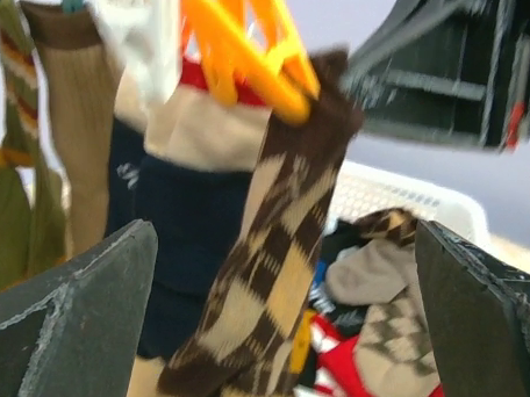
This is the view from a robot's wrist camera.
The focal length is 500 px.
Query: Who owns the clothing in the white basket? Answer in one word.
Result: Unknown
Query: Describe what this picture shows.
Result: A gripper's dark fingers frame a hanging brown and tan patterned sock and other hanging fabrics, with a white basket of assorted clothing behind them.
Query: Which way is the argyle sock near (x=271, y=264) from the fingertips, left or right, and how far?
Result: left: 0.005 m
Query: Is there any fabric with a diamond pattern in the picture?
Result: Yes, there is.
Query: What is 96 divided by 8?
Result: It's 12.
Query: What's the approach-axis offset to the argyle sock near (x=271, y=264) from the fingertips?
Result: ~0.026 m
